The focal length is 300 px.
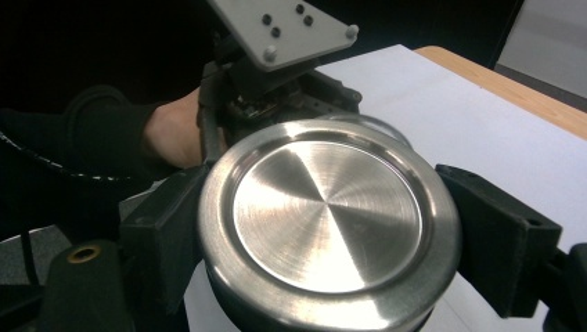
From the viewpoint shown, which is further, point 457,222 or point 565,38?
point 565,38

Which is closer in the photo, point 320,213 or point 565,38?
point 320,213

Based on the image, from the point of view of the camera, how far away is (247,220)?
7.5 cm

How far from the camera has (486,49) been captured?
1417 mm

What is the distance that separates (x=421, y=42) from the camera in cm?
114.9

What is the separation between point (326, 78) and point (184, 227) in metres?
0.156

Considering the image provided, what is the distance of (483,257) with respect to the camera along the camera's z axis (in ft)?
0.238

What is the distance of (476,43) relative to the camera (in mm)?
1350

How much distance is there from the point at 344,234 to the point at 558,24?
1.899 metres

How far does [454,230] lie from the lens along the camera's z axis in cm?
7.2

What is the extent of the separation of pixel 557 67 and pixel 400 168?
1.905m

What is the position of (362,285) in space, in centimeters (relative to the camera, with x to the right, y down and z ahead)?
(1.5, 2.6, 6.5)

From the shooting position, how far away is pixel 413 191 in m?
0.079

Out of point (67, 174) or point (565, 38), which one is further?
point (565, 38)

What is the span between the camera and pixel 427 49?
23.82 inches

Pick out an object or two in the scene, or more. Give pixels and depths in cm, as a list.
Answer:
- round metal lid (326,222): 7.5 cm

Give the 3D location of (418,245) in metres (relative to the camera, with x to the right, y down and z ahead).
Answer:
(0.030, 0.019, 0.070)

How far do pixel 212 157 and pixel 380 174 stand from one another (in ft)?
0.322
